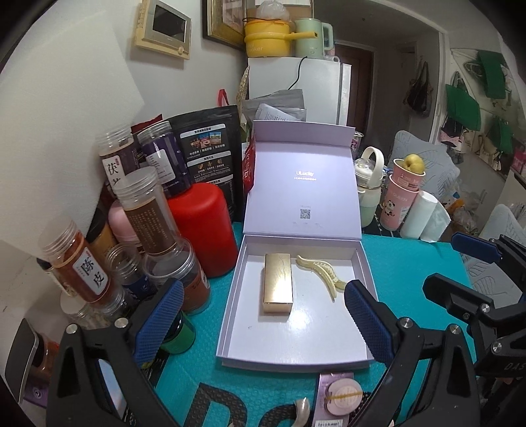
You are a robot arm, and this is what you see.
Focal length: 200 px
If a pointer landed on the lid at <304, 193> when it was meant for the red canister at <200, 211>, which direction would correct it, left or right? Left.
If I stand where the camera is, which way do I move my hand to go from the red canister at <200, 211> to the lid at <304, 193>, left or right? Right.
